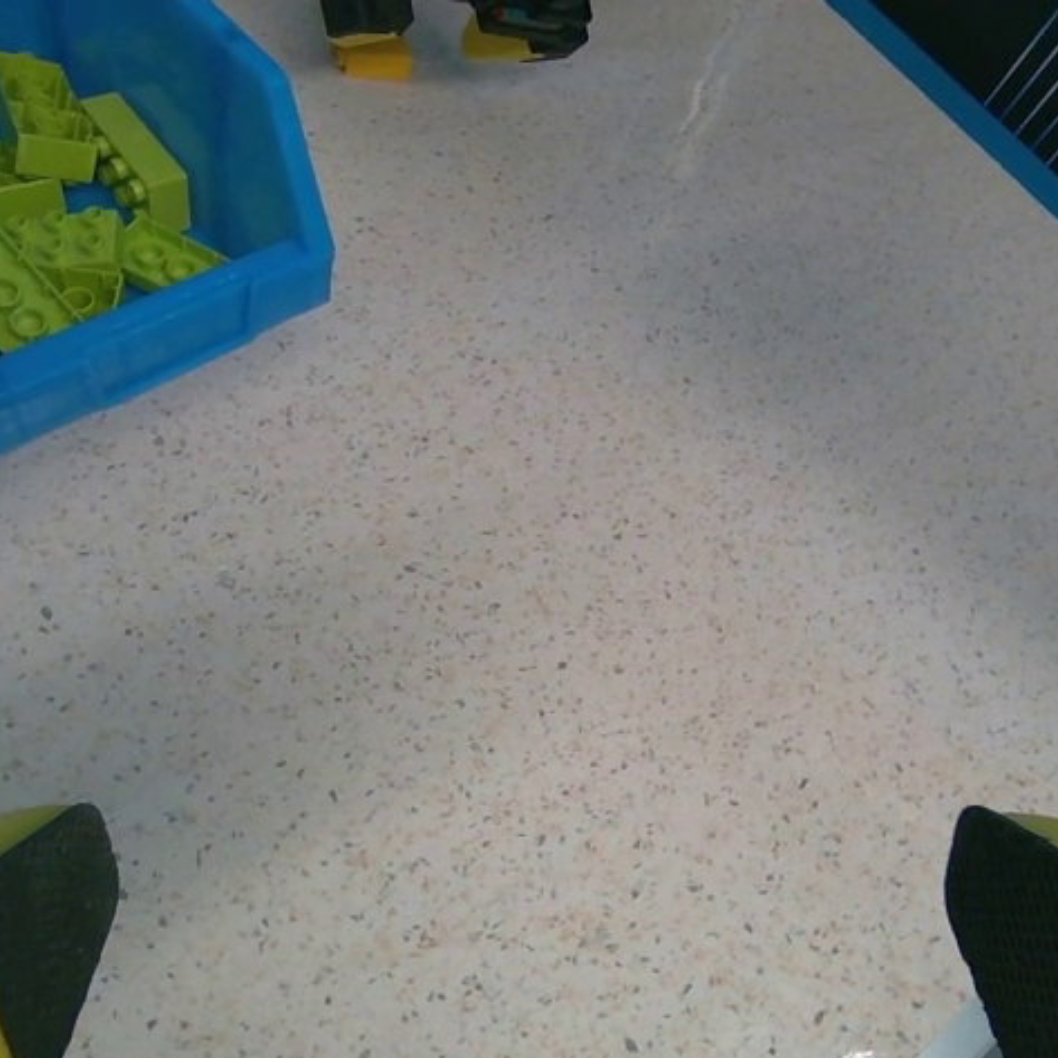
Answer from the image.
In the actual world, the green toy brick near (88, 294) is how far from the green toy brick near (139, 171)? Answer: 7.0cm.
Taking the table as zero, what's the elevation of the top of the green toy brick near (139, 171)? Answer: 3.6cm.
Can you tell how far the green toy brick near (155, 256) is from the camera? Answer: 39.4cm.
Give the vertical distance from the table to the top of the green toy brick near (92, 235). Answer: 3.2cm.
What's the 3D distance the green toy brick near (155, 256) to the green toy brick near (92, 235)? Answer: 3.0cm.
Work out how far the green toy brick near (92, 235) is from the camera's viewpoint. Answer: 36.9cm.
